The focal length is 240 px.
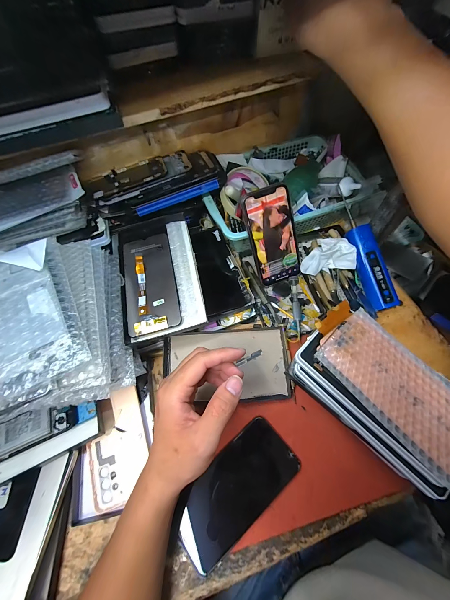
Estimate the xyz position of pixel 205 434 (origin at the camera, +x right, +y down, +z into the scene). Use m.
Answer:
(-0.016, 0.113, 0.202)

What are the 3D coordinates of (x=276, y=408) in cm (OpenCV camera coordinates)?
(6.9, 14.5, 32.2)

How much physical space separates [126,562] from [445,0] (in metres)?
0.630

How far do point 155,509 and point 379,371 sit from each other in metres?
0.258

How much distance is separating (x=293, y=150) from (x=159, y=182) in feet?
0.931

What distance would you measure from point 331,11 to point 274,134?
0.249m

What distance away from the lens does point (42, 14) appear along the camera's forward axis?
0.273m

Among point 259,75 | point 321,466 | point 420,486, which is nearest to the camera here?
point 420,486

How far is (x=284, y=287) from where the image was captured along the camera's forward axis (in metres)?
0.409

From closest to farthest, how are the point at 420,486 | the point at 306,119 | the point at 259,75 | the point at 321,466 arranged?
the point at 420,486
the point at 321,466
the point at 259,75
the point at 306,119

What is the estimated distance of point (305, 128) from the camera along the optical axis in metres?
0.460

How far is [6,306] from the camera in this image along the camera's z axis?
0.245 meters

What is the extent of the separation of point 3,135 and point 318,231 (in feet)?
1.515

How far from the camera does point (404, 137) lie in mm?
207

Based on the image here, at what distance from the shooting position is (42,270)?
0.863 ft

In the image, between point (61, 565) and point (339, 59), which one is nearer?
point (339, 59)

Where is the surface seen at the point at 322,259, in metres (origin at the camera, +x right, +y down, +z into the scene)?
(0.160, -0.067, 0.394)

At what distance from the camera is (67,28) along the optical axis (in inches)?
11.27

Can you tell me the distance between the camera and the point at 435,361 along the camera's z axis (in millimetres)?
343

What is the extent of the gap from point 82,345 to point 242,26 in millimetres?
427

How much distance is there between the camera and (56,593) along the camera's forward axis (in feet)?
0.824

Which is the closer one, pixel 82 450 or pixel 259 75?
pixel 82 450

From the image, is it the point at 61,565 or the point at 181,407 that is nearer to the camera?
the point at 181,407
